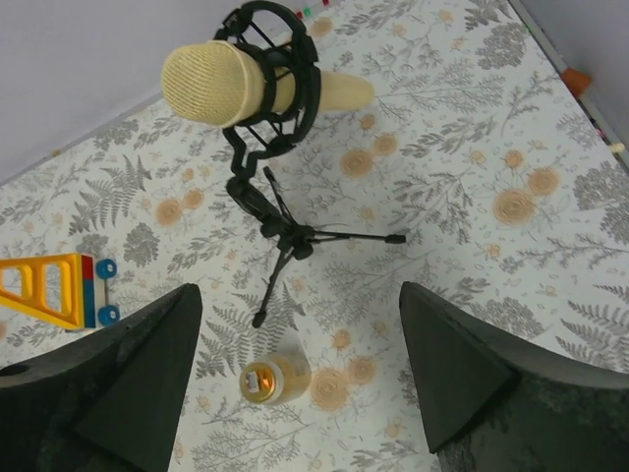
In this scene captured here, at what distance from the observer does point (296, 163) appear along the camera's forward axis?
54.3 cm

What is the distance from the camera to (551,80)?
48.4 cm

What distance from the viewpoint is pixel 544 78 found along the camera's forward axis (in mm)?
487

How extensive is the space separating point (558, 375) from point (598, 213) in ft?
1.462

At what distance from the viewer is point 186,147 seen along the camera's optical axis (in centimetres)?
59.6

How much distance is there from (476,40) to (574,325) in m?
0.345

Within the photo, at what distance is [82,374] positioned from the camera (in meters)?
0.073

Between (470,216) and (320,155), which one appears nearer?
(470,216)

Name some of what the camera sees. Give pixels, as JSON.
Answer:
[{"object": "mic stand", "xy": [282, 234]}]

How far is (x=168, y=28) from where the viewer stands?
0.552 metres

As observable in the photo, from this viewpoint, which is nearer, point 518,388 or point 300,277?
point 518,388

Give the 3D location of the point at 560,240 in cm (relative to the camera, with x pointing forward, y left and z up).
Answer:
(44.1, -25.3, -0.5)

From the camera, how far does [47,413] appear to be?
0.198 feet

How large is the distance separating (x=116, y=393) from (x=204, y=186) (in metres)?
0.510

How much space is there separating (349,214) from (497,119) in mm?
200

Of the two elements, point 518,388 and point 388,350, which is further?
point 388,350

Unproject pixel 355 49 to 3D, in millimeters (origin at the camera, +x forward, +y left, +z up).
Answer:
(562, -53, 245)

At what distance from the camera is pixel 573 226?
1.448 ft
